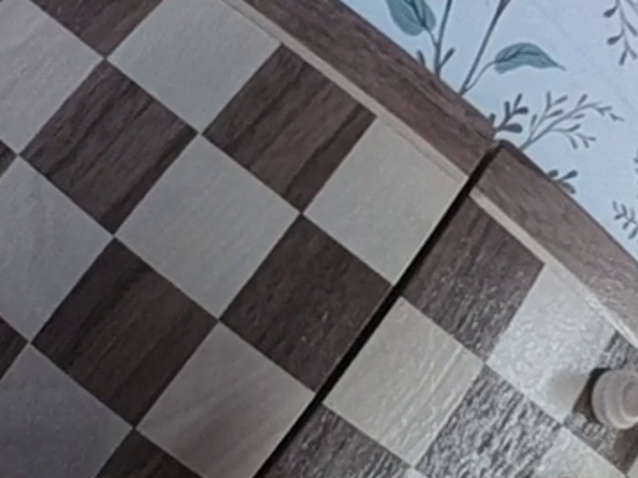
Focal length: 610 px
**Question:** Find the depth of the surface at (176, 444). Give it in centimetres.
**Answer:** 12.7 centimetres

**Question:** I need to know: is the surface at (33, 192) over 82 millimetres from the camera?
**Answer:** yes

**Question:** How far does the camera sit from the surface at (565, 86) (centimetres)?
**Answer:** 19.0 centimetres

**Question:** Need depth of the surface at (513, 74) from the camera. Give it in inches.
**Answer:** 7.3 inches

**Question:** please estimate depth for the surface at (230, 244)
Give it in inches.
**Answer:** 5.3 inches

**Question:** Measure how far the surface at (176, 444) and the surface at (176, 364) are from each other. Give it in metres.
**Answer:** 0.018 metres

